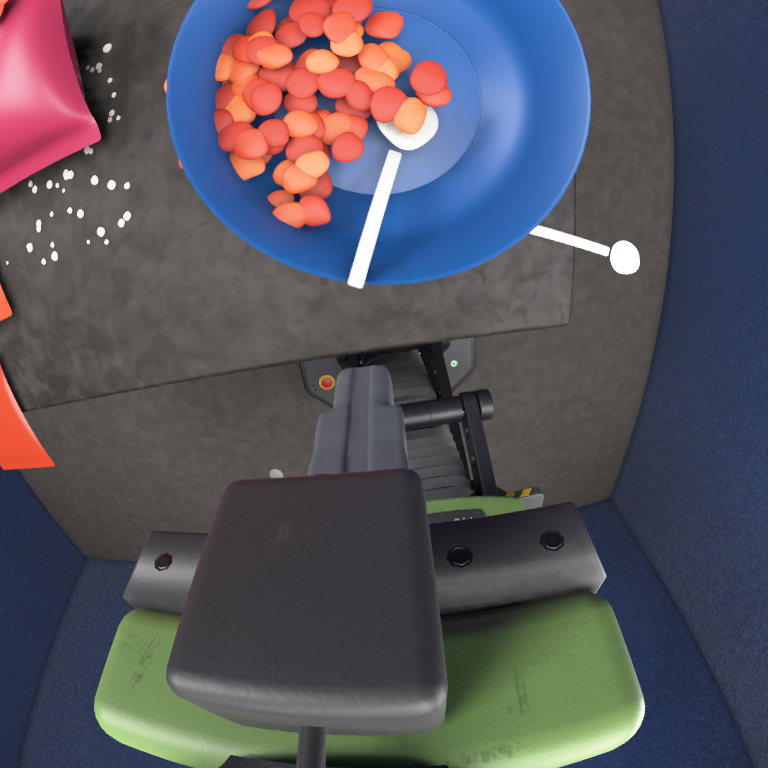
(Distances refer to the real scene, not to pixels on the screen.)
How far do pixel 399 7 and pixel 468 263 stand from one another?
0.36 m

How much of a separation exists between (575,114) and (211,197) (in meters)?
0.40

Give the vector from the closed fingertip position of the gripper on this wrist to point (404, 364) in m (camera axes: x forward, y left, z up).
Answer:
(0.733, -0.054, 0.050)

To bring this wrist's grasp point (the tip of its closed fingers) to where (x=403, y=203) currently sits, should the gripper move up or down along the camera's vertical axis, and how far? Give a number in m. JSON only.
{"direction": "up", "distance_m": 0.232}

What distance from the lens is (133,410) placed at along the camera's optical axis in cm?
137.9

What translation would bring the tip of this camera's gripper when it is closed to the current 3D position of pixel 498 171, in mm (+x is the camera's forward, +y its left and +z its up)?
(257, -149, 269)

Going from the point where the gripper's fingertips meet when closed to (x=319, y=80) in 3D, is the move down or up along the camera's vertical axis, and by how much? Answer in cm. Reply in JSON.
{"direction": "up", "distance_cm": 32.8}

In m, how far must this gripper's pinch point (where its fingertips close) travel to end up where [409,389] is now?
0.63

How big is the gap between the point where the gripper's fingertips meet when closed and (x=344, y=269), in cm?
26.2

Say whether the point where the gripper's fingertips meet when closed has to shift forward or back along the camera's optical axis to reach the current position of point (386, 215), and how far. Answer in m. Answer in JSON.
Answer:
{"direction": "forward", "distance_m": 0.288}

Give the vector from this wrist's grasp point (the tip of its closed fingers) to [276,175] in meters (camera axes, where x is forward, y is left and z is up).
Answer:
(0.219, 0.114, 0.238)

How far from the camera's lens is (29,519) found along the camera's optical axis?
4.833 ft

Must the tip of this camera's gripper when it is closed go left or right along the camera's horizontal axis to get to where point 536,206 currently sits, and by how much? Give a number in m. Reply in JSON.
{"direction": "right", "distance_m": 0.174}

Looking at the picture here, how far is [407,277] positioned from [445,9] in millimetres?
364

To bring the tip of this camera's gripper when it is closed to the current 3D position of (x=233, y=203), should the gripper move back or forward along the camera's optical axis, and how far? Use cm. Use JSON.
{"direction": "forward", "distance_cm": 19.2}

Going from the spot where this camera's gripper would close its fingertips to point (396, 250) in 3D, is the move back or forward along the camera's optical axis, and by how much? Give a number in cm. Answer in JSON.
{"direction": "forward", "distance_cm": 26.4}

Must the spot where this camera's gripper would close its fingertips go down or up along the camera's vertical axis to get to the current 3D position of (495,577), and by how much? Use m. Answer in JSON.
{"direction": "down", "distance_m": 0.029}

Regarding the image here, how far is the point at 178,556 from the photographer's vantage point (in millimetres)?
68

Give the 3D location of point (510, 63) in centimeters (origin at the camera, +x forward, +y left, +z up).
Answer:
(34.3, -15.7, 39.7)

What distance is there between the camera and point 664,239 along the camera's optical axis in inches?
48.05
